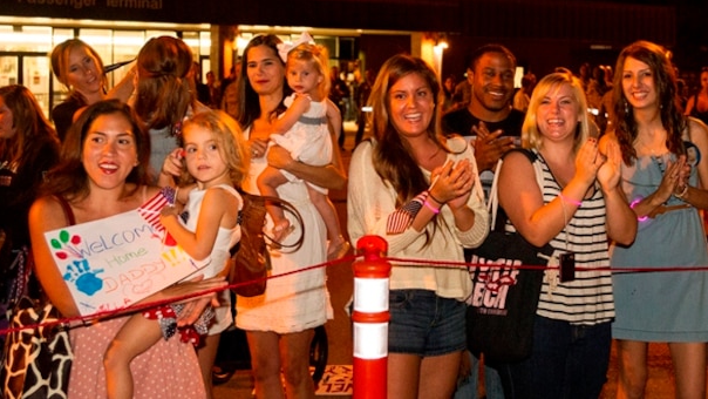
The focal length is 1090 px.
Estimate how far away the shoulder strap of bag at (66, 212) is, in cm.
391.6
